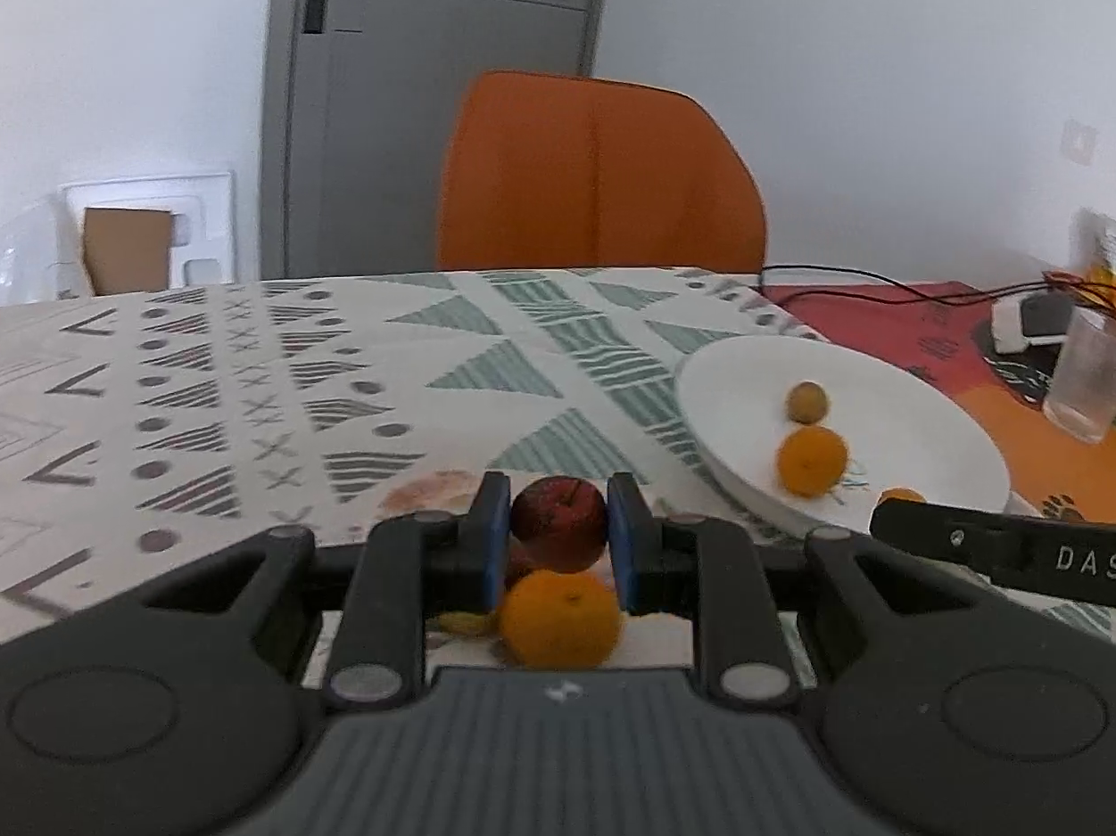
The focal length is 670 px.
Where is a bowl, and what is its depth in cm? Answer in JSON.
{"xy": [925, 448], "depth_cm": 36.6}
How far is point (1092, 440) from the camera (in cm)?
44.4
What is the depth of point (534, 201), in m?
0.80
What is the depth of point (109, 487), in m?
0.25
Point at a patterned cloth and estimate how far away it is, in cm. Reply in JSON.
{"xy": [167, 377], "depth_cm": 34.3}
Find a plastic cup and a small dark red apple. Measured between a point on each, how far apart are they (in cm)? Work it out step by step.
Plastic cup: at (1098, 381), depth: about 42.7 cm
Small dark red apple: at (558, 520), depth: about 12.7 cm
Gap in the image plane: about 45.9 cm
Depth gap = 42.7 - 12.7 = 30.0 cm
Straight-line distance = sqrt(gap in the image plane^2 + depth gap^2) = sqrt(45.9^2 + 30.0^2) = 54.8 cm
